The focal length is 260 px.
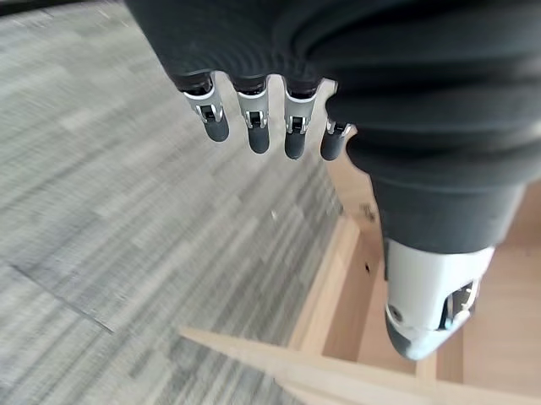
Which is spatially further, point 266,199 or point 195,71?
point 266,199

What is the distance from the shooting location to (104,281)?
1.923 ft

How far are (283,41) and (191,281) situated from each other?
0.744m

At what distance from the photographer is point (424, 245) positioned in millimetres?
61

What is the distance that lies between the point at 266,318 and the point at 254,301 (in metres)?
0.078

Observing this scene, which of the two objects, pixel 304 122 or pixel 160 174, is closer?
pixel 304 122

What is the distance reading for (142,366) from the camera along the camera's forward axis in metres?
0.602

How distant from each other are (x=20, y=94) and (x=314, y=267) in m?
1.049

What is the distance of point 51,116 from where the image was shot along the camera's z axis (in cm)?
58.6

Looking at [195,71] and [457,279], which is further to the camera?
[195,71]

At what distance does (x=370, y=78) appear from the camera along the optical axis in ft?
0.183

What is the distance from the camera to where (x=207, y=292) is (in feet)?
2.493

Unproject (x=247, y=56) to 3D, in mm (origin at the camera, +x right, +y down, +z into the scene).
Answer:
(-8, -46, 75)

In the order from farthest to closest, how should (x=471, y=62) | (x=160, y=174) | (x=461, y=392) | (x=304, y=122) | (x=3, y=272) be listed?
(x=160, y=174) → (x=3, y=272) → (x=461, y=392) → (x=304, y=122) → (x=471, y=62)

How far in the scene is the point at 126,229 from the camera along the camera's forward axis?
0.642 meters

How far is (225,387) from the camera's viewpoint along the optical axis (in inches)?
28.83

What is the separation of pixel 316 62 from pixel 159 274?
27.89 inches

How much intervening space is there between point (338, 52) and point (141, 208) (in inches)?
28.37

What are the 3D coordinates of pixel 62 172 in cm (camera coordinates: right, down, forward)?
(-46.8, -9.9, 57.8)

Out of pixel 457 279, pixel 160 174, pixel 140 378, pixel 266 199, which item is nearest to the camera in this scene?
pixel 457 279

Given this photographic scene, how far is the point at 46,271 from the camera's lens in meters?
0.521

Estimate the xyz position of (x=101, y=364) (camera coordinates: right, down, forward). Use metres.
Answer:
(-0.365, 0.305, 0.550)

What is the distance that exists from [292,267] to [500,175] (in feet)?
3.370
